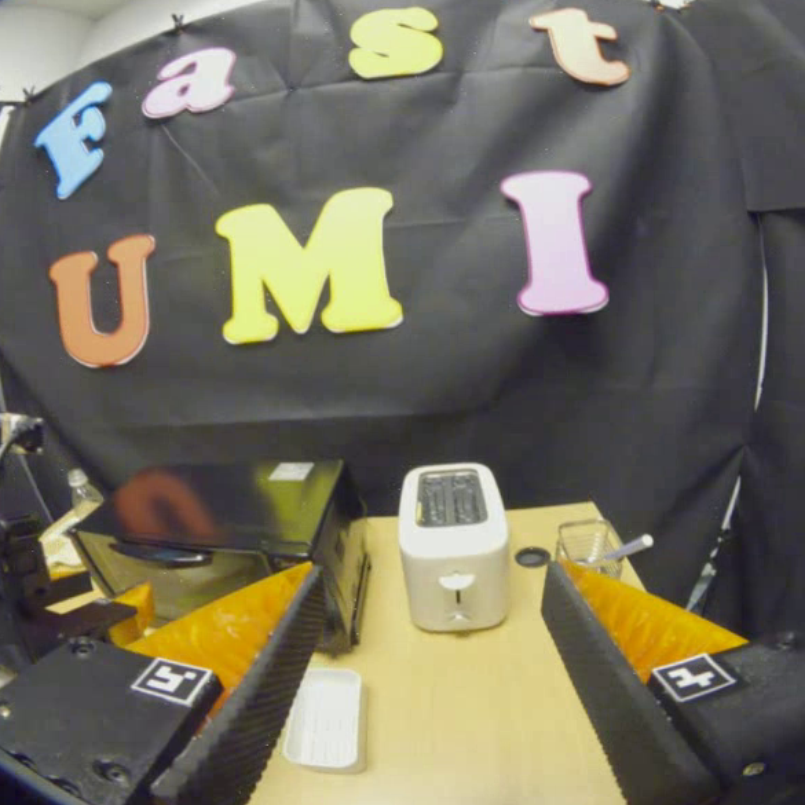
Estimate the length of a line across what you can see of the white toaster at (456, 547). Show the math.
Actual size ≈ 11.1 cm
Edge pixels: (400, 551), (508, 544)
Apparent size = √((508 − 400)² + (551 − 544)²) = 108 px
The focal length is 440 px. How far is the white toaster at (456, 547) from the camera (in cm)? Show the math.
Depth = focal length × actual size ÷ apparent size = 440 × 11.1 ÷ 108 = 45.2 cm
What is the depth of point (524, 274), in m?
0.720
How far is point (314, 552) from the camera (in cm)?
37.7
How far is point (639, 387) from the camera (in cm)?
75.4
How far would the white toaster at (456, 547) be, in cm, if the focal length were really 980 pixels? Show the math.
Depth = focal length × actual size ÷ apparent size = 980 × 11.1 ÷ 108 = 100.7 cm
